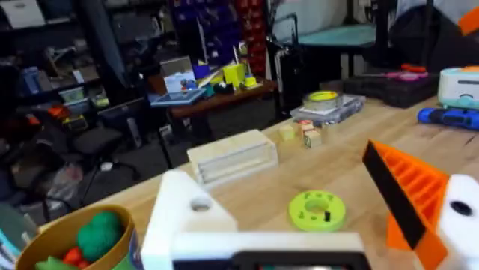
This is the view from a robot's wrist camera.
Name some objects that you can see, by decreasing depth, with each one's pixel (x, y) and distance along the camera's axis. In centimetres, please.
lime green ring: [319, 95], 81.8 cm
pink scissors: [402, 76], 79.6 cm
clear plastic case: [352, 104], 77.8 cm
yellow tape roll: [319, 100], 76.7 cm
wooden block: [287, 132], 71.3 cm
white toy toaster: [458, 87], 67.3 cm
wooden block: [312, 139], 65.0 cm
wooden box: [246, 154], 61.1 cm
lime green ring: [320, 211], 45.2 cm
yellow bowl: [60, 237], 39.6 cm
red toy vegetable: [73, 256], 36.5 cm
green toy vegetable: [98, 237], 36.5 cm

